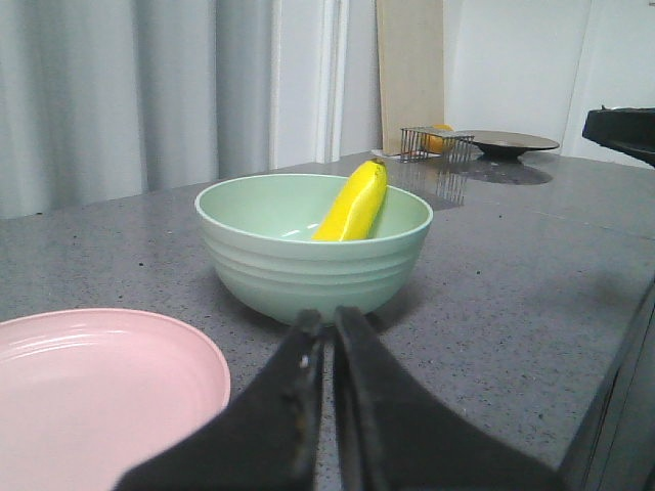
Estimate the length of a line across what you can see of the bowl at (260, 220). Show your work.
Actual size ≈ 16.4 cm
Edge pixels: (207, 249), (421, 249)
Apparent size = 421 - 207 = 214 px
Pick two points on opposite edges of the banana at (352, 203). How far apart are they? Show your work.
Actual size ≈ 4.1 cm
Edge pixels: (338, 194), (374, 217)
Apparent size = sqrt((374 - 338)^2 + (217 - 194)^2) = 43 px
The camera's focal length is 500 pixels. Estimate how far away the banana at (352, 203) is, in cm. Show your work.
Distance from the camera = focal length * actual size / apparent size = 500 * 4.1 / 43 = 47.7 cm
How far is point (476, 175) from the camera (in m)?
1.032
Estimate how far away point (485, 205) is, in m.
0.822
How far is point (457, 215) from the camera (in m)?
0.753
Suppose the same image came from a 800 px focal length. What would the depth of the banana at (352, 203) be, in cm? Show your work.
Distance from the camera = focal length * actual size / apparent size = 800 * 4.1 / 43 = 76.3 cm
